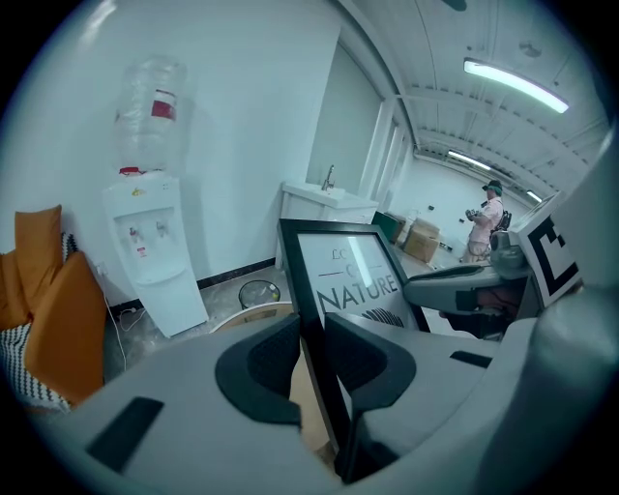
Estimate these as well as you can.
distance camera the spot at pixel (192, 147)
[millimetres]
Roughly 580 millimetres from the viewpoint.
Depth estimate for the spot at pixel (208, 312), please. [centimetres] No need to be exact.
Roughly 83 centimetres.
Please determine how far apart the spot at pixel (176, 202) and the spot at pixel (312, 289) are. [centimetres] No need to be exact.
Best guess: 64 centimetres.
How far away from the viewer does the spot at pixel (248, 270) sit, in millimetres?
I'd estimate 1267 millimetres.
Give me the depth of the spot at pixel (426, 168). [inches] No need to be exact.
147 inches, roughly.
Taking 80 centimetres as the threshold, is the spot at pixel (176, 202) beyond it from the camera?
No.
